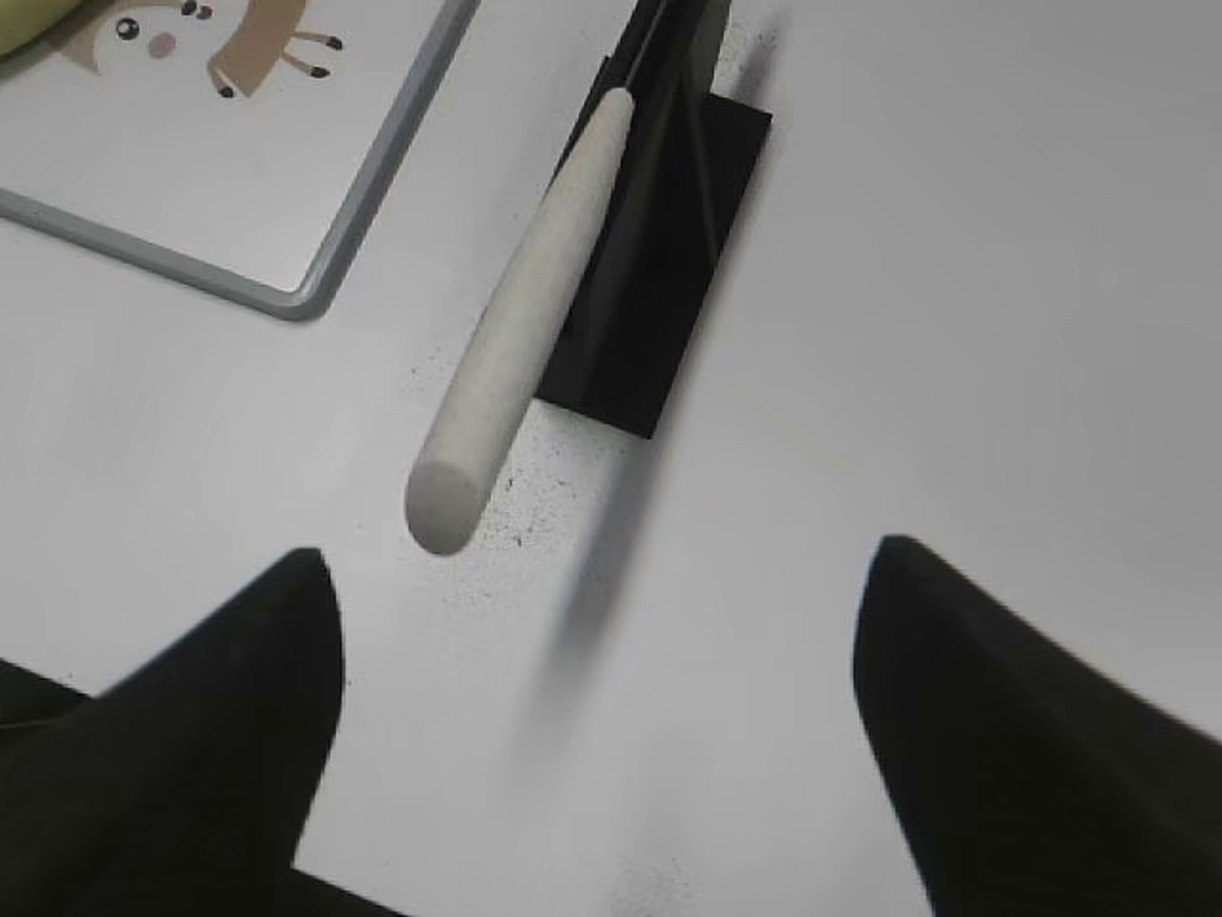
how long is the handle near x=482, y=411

~0.127m

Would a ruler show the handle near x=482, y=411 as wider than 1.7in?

nope

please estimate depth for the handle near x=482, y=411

~0.211m

